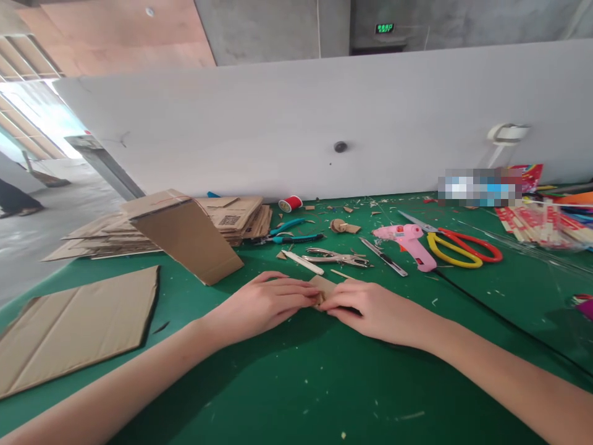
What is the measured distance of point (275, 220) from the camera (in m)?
0.523

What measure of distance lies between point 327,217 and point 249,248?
22.2 cm

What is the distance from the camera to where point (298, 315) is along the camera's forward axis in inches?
10.90

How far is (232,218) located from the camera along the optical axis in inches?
17.38

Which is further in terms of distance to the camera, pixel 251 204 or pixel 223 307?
pixel 251 204

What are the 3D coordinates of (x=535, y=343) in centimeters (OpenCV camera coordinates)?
(27.9, 18.7, 19.8)

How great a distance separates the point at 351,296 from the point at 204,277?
244 mm

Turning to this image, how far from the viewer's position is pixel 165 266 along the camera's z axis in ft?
1.387

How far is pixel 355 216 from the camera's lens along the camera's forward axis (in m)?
0.508

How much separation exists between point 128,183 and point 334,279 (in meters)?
0.650

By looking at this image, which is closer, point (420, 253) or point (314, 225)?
point (420, 253)

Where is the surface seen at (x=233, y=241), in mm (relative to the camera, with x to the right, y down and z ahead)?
(-137, 55, 448)

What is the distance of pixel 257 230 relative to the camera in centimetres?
45.2

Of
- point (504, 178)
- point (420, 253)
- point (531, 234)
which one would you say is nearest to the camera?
point (420, 253)

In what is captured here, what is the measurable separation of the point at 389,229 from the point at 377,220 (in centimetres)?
13.7

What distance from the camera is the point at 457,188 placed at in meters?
0.521

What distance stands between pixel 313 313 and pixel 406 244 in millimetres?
209

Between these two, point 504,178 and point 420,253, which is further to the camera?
point 504,178

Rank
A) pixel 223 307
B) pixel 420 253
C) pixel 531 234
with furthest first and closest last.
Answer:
pixel 531 234 > pixel 420 253 > pixel 223 307

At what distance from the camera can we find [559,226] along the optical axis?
1.080ft

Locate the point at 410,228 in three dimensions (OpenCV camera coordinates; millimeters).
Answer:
(186, 13, 299)

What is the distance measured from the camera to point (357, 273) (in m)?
0.330

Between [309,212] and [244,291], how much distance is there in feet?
1.150
